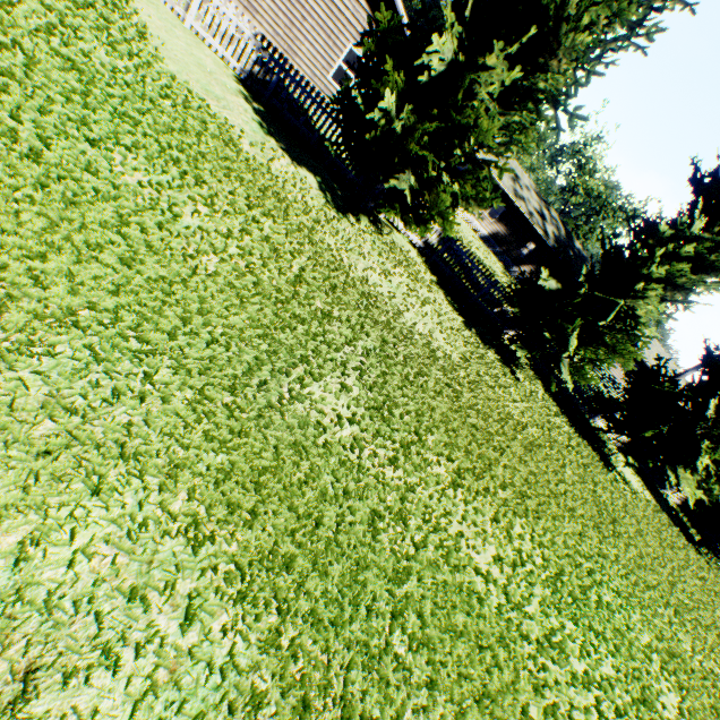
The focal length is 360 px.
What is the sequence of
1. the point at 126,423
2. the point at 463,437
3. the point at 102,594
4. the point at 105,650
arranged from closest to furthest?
the point at 105,650 → the point at 102,594 → the point at 126,423 → the point at 463,437

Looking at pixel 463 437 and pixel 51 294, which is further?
pixel 463 437

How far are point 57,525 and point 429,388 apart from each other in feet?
19.2

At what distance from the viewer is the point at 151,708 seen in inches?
79.9

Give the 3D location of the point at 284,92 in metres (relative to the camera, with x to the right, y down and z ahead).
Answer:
(-2.20, -7.81, 10.54)

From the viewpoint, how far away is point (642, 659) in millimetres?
6751

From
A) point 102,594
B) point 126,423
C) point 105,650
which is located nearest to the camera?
point 105,650

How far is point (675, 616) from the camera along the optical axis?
378 inches

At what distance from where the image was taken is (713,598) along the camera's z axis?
14.1 metres

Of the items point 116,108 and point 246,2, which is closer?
point 116,108

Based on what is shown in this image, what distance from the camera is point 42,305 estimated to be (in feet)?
9.55

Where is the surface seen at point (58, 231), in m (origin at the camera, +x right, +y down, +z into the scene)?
(-2.84, -1.21, 3.39)

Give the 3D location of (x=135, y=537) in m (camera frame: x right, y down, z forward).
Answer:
(-1.55, 1.22, 2.50)

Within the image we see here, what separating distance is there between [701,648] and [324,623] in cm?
1273

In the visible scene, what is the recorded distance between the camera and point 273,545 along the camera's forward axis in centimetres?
311

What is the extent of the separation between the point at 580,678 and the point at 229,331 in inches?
262

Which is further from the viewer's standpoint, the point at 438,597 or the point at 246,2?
the point at 246,2

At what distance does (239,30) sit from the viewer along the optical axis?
9.74 meters

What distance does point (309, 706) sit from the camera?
2584 mm

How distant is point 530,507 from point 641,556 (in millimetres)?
6762

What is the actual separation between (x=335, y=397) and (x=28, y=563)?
333 cm

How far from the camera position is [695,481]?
45.7 ft

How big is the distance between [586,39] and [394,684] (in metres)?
10.5
